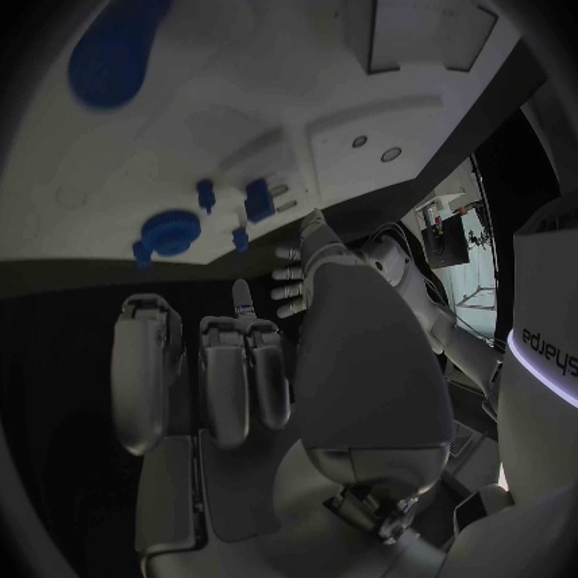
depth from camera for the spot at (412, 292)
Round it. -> 15 in.
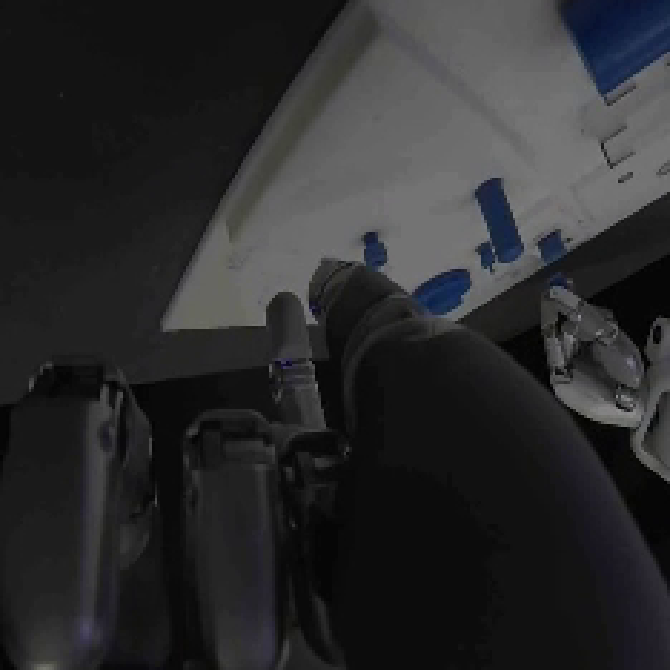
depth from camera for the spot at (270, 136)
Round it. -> 6 in.
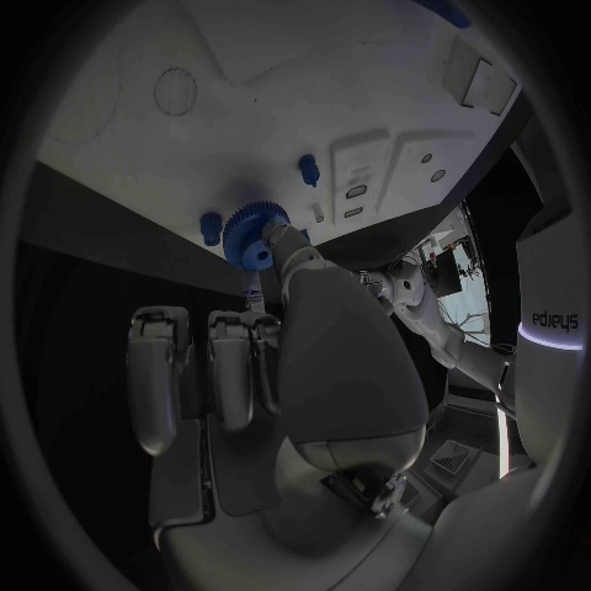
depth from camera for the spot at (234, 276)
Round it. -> 11 in.
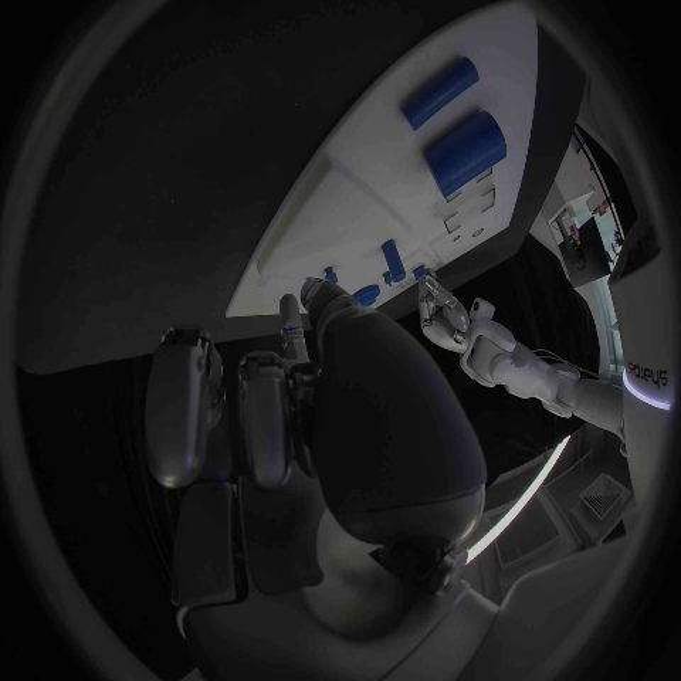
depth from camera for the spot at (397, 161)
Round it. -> 5 in.
